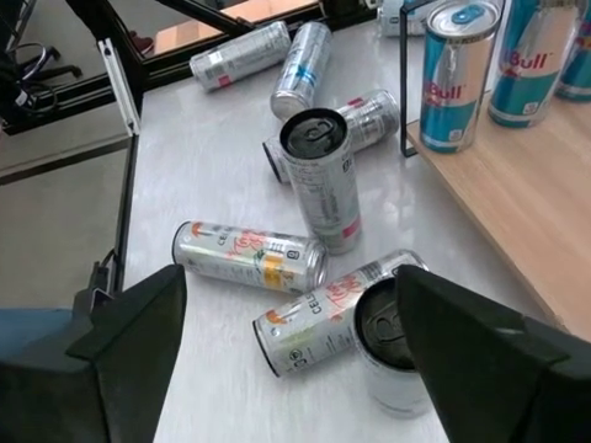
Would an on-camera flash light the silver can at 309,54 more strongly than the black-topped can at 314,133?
no
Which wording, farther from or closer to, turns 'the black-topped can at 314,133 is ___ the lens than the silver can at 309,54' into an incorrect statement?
farther from
